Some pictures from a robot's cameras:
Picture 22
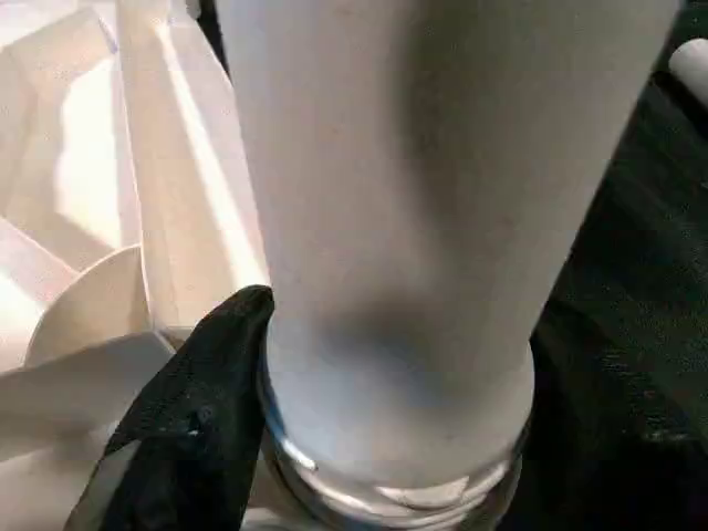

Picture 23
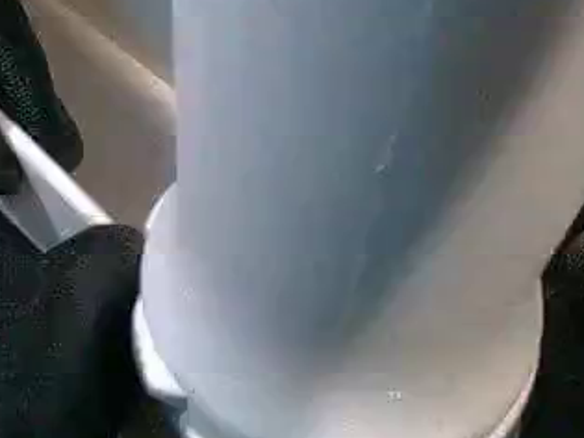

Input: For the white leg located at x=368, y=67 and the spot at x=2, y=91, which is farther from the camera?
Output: spot at x=2, y=91
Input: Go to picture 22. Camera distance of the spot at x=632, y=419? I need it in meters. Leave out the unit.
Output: 0.063
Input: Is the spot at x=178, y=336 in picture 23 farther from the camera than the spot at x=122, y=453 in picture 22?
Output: yes
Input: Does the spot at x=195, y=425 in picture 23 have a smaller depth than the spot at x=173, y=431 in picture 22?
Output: no
